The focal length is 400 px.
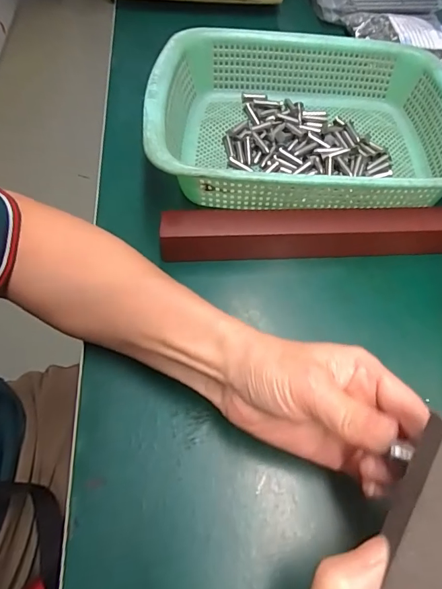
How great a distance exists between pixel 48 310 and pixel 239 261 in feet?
0.472

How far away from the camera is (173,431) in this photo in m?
0.296

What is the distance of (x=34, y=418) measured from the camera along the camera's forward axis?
504 mm

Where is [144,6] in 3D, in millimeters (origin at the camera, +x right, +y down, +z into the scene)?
(-112, -412, 529)

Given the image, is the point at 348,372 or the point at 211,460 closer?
the point at 348,372

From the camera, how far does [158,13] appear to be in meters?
0.531

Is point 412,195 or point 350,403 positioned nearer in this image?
point 350,403

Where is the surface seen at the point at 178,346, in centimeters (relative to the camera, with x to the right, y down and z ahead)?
(-2.3, 2.8, 26.8)

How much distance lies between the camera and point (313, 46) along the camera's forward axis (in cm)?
38.5

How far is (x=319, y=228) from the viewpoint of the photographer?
32.0cm

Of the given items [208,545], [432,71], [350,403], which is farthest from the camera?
[432,71]

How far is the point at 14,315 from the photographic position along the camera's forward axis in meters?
0.681

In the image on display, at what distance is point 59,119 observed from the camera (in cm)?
167.8

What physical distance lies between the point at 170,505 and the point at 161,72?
327 mm

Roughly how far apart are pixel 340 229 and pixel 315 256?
4.0 cm

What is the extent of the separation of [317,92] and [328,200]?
186 mm

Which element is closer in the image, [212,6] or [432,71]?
[432,71]

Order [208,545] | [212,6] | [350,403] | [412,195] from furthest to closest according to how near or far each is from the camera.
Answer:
1. [212,6]
2. [412,195]
3. [208,545]
4. [350,403]

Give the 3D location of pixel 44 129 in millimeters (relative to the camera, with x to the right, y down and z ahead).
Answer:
(-713, -688, 1687)

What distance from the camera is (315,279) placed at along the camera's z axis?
0.340 meters

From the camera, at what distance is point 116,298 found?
0.281 metres

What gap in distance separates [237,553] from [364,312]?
0.173 metres
